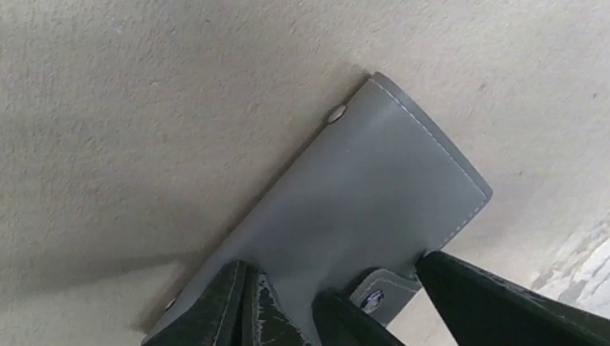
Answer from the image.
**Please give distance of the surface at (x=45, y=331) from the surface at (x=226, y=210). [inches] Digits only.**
2.3

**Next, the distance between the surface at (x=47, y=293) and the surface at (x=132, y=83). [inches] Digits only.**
2.4

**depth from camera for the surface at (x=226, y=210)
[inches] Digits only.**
5.9

